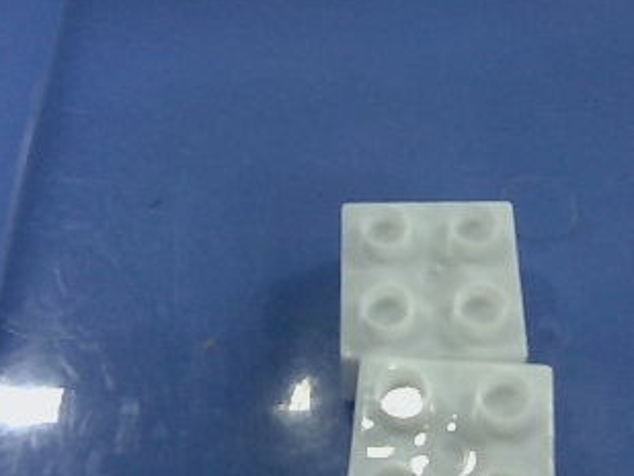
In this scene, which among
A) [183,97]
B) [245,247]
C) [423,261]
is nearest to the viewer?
[423,261]

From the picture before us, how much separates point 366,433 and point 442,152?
3.00 inches

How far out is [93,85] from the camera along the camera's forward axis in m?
0.219

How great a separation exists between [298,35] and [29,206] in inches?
2.84

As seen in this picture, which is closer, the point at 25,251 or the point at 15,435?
the point at 15,435

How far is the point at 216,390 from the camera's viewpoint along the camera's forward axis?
0.179 metres

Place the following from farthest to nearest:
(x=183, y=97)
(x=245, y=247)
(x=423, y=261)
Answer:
(x=183, y=97), (x=245, y=247), (x=423, y=261)

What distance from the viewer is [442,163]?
20.3cm

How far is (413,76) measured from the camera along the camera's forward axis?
21.6 centimetres

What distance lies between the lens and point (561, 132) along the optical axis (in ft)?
0.673

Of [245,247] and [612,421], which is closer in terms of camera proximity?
[612,421]

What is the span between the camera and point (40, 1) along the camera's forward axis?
0.743 feet

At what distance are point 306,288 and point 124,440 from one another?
1.74 inches

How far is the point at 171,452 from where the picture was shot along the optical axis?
17.4 cm

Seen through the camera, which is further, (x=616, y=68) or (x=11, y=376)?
(x=616, y=68)

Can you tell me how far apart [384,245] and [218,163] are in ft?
0.174

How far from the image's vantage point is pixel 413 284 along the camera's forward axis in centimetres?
16.4

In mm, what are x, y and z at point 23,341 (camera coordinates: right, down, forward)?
(-56, 20, 187)

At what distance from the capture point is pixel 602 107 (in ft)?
0.684

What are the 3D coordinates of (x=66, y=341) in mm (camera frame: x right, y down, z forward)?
(-48, 20, 186)

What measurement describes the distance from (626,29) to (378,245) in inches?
3.76

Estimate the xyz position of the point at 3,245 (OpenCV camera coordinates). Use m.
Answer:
(-0.063, 0.001, 0.197)

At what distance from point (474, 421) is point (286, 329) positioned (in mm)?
49
